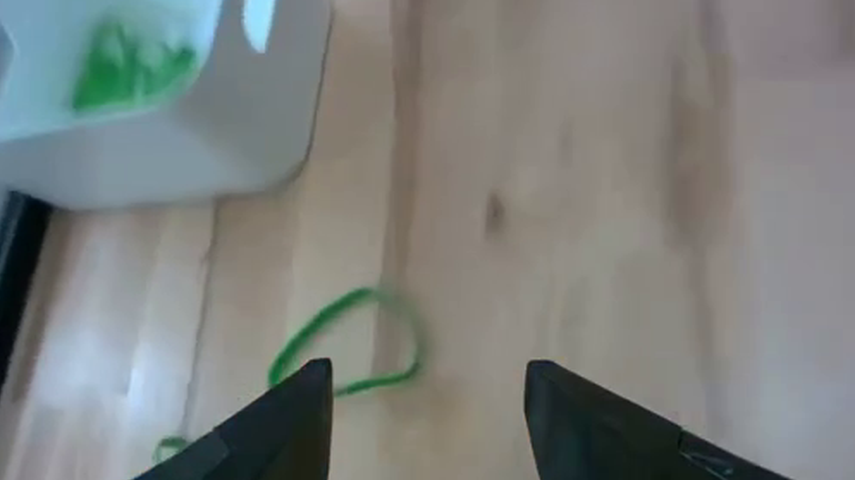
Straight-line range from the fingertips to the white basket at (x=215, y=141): 17 cm.
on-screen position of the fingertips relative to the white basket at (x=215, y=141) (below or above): Below.
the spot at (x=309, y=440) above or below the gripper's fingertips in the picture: Below.
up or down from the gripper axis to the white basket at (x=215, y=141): Up.
